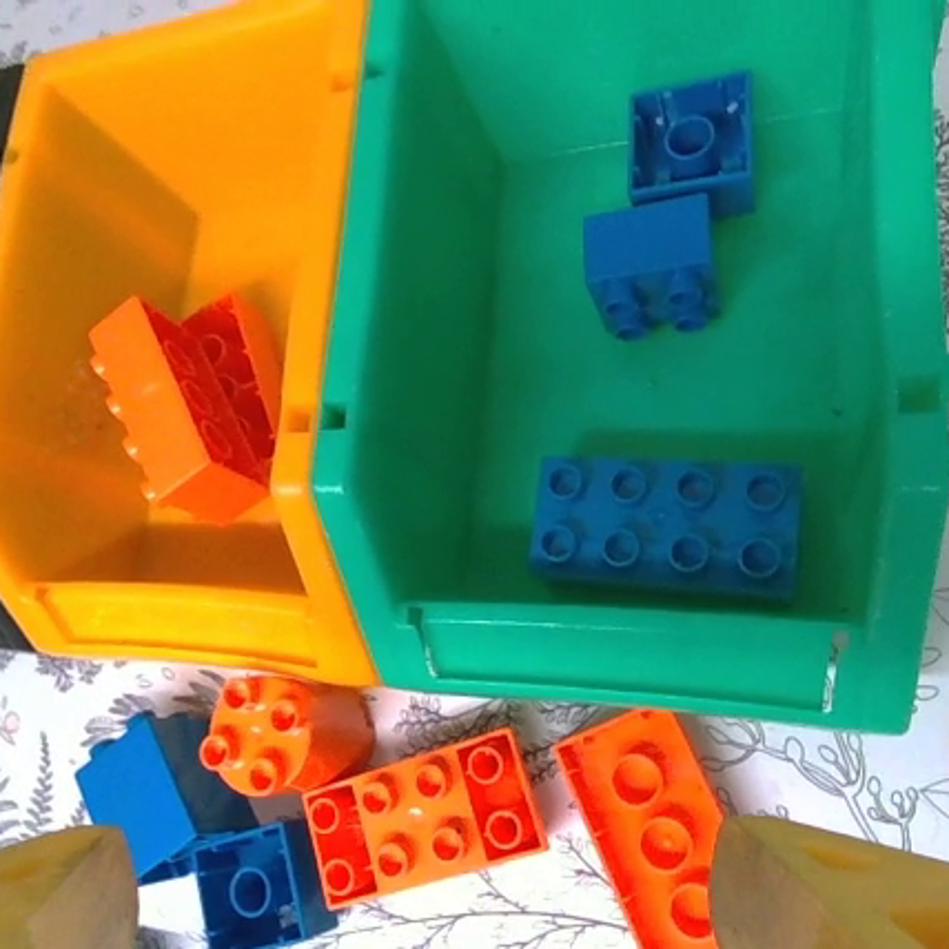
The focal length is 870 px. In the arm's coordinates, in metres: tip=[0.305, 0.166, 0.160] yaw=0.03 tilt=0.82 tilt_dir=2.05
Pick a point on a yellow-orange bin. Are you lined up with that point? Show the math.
Yellow-orange bin: at (29, 533)
Going straight down, the gripper lands at: (646, 813)
Offset right in the picture: about -0.163 m
Offset up in the picture: about 0.080 m
Picture right, in the arm's axes = (cos(yaw), sin(yaw)) = (cos(0.03), sin(0.03)) = (1.000, 0.030)
Picture up, in the arm's axes = (-sin(yaw), cos(yaw)) = (-0.030, 1.000)
Move = offset right * picture right + offset up * picture up = -0.163 * (1.000, 0.030) + 0.080 * (-0.030, 1.000) = (-0.165, 0.075) m
Goal = tip + move = (0.305, 0.166) + (-0.165, 0.075) = (0.140, 0.241) m
Distance to move = sqrt((-0.165)^2 + 0.075^2) = 0.181 m
Lined up (within 0.02 m)? 0.181 >= 0.02, so no
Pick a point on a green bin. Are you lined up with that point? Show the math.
Green bin: at (429, 311)
Going straight down, the gripper lands at: (646, 813)
Offset right in the picture: about -0.036 m
Offset up in the picture: about 0.122 m
Picture right, in the arm's axes = (cos(yaw), sin(yaw)) = (cos(0.03), sin(0.03)) = (1.000, 0.030)
Picture up, in the arm's axes = (-sin(yaw), cos(yaw)) = (-0.030, 1.000)
Move = offset right * picture right + offset up * picture up = -0.036 * (1.000, 0.030) + 0.122 * (-0.030, 1.000) = (-0.040, 0.121) m
Goal = tip + move = (0.305, 0.166) + (-0.040, 0.121) = (0.265, 0.287) m
Distance to move = sqrt((-0.040)^2 + 0.121^2) = 0.127 m
Lined up (within 0.02 m)? 0.127 >= 0.02, so no
